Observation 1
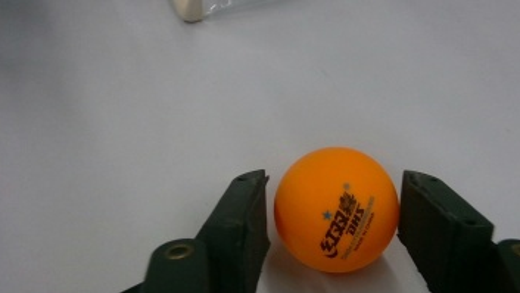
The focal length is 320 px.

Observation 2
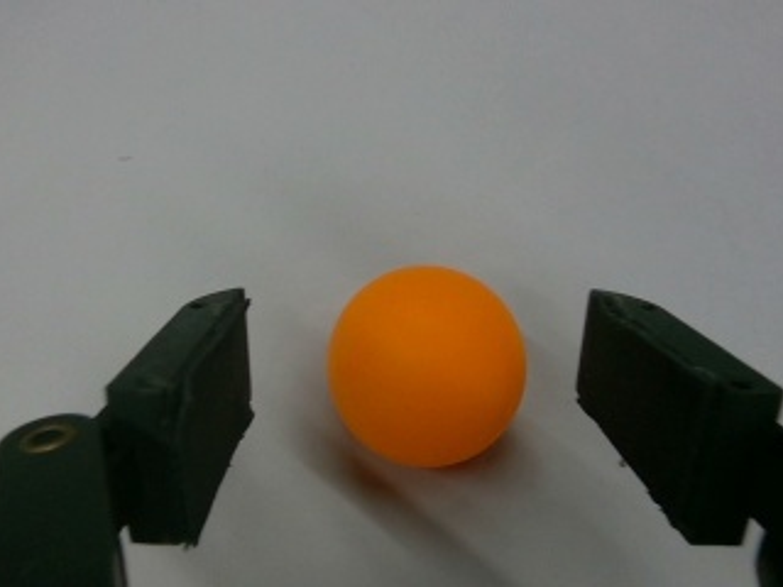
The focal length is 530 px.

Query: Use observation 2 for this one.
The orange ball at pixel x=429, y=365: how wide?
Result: Approx. 1.5 in.
